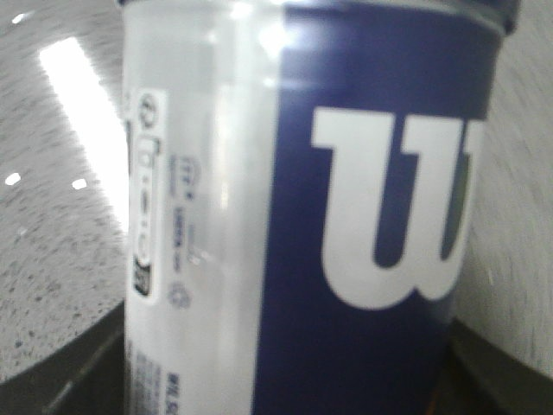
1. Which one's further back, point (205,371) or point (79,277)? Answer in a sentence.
I think point (79,277).
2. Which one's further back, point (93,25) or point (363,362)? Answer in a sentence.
I think point (93,25).
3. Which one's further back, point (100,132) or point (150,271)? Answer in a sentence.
I think point (100,132).
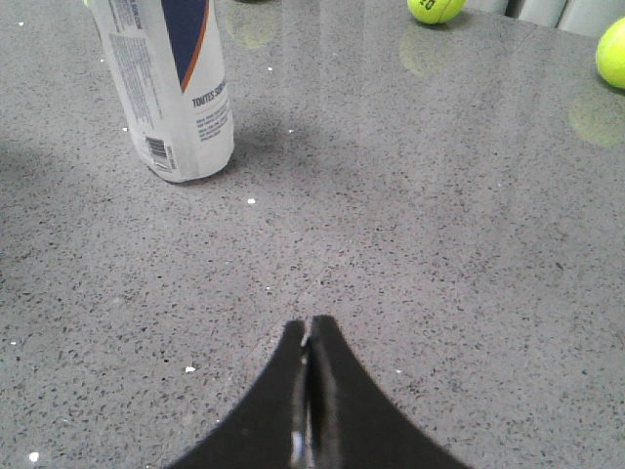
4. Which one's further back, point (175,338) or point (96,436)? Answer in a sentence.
I think point (175,338).
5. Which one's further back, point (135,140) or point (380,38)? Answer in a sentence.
I think point (380,38).
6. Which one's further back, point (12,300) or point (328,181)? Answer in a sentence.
I think point (328,181).
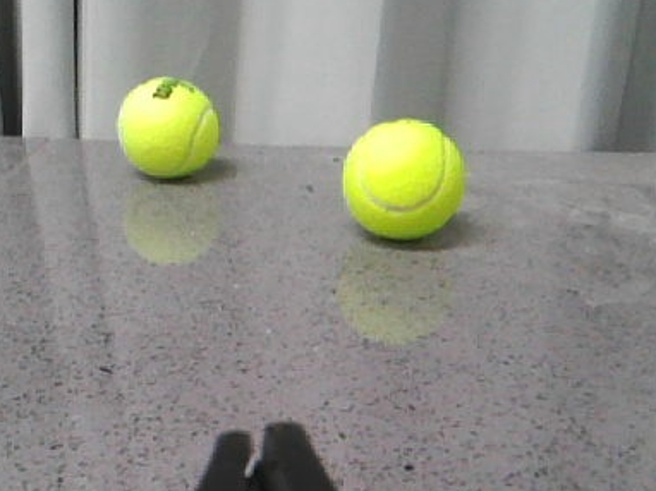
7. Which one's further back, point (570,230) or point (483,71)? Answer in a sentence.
I think point (483,71).
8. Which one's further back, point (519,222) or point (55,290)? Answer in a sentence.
I think point (519,222).
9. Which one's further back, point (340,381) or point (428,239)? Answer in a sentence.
I think point (428,239).
